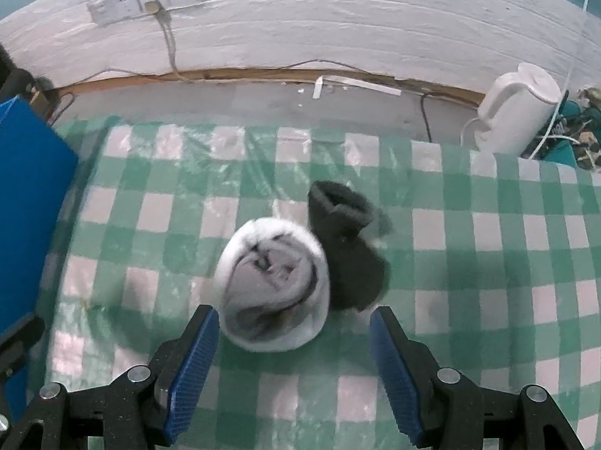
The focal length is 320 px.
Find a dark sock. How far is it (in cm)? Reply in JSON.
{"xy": [350, 250], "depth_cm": 21.7}
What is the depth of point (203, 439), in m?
0.200
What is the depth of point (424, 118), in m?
0.744
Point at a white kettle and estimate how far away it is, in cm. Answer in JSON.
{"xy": [519, 111], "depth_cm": 52.8}
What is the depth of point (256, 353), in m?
0.228
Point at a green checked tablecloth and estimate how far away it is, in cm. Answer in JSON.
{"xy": [462, 338], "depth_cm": 22.5}
